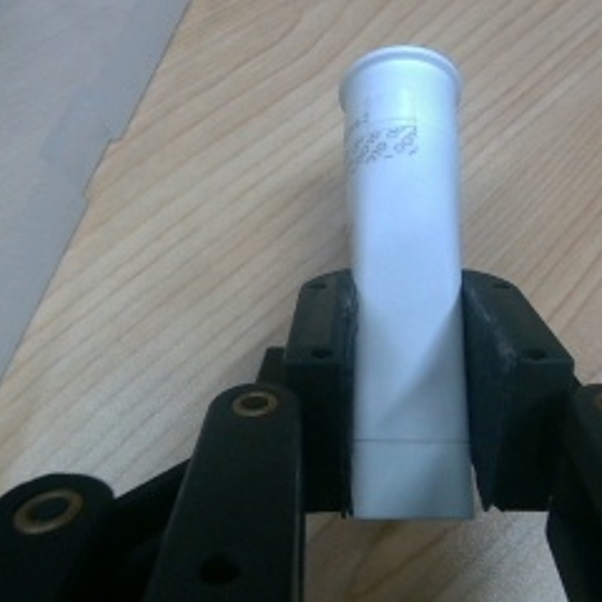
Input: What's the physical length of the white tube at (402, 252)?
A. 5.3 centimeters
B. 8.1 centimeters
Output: B. 8.1 centimeters
